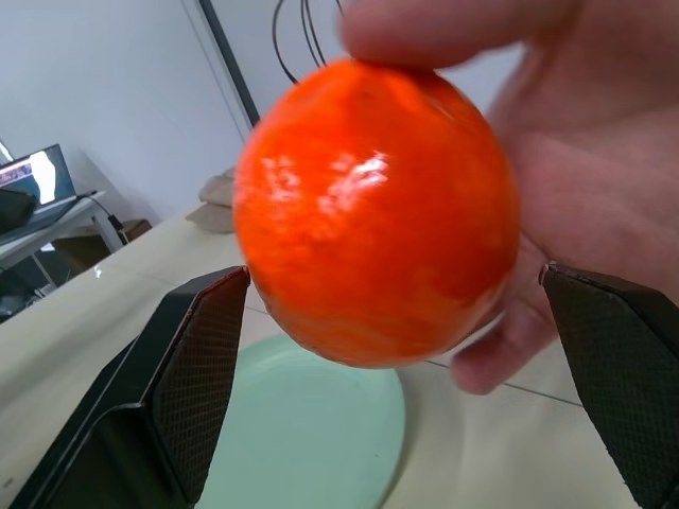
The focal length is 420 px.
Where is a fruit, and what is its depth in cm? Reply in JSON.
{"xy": [373, 213], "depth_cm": 7.8}
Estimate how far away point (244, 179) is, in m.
0.092
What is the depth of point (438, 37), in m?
0.080
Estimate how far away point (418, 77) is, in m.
0.087
